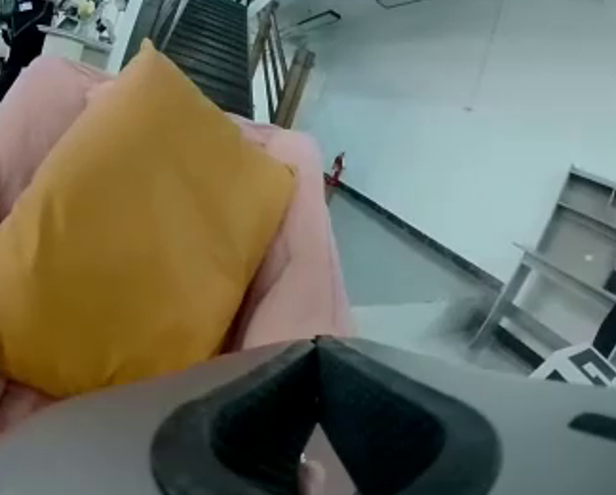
> Between the surface at [170, 233] and the surface at [84, 183], which is nearer the lens?
Pretty sure it's the surface at [84, 183].
> Of the surface at [225, 197] and the surface at [65, 212], is the latter farther from the camera? (Y/N)
N
> Tell me the distance between the camera and the surface at [386, 372].
About 3.2 in.
